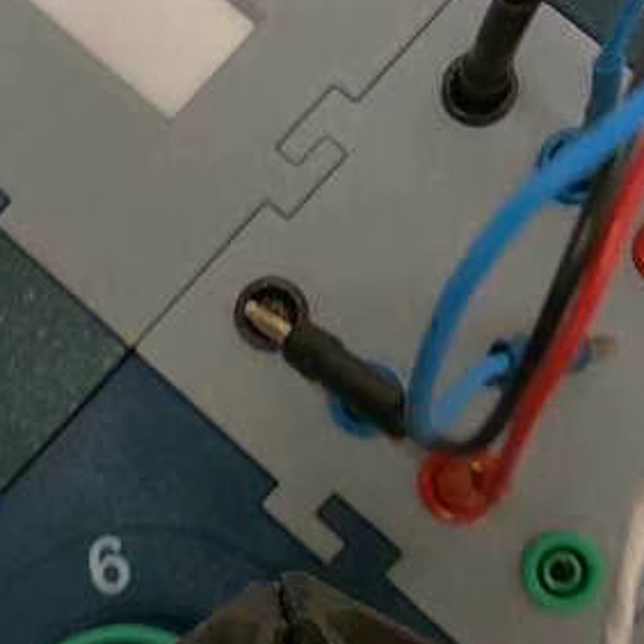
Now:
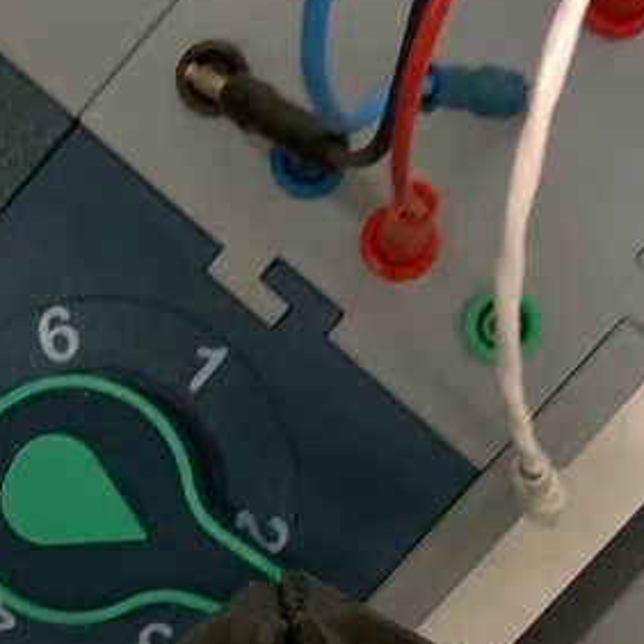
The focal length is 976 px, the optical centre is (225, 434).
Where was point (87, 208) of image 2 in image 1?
[141, 438]
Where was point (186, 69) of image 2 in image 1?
[245, 306]
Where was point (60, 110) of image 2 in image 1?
[116, 339]
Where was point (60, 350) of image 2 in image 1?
[110, 581]
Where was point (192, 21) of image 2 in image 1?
[251, 257]
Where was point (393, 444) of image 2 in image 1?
out of view
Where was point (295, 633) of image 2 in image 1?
on the gripper
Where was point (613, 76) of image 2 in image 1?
out of view
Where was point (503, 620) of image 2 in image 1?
out of view
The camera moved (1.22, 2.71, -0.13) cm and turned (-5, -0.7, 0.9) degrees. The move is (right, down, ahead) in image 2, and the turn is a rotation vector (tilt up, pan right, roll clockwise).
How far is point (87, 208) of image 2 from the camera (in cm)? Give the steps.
In image 1: (141, 438)
Lens distortion: small
Without the rotation = (141, 438) rotated by (5, 0.7, -0.9) degrees = (152, 354)
Parallax in y = 354 - 208 = 146 px
Pixels from centre = 354 - 434 = -80 px
Depth = (focal length * move down - pixels from centre * move ahead) / parallax = (976 * 2.71 - (-80) * (-0.13)) / 146 = (2644.96 - 10.4) / 146 = 2634.56 / 146 = 18.0 cm
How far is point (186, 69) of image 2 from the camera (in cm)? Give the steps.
In image 1: (245, 306)
Lens distortion: small
Without the rotation = (245, 306) rotated by (5, 0.7, -0.9) degrees = (255, 218)
Parallax in y = 218 - 69 = 149 px
Pixels from centre = 218 - 434 = -216 px
Depth = (focal length * move down - pixels from centre * move ahead) / parallax = (976 * 2.71 - (-216) * (-0.13)) / 149 = (2644.96 - 28.08) / 149 = 2616.88 / 149 = 17.6 cm
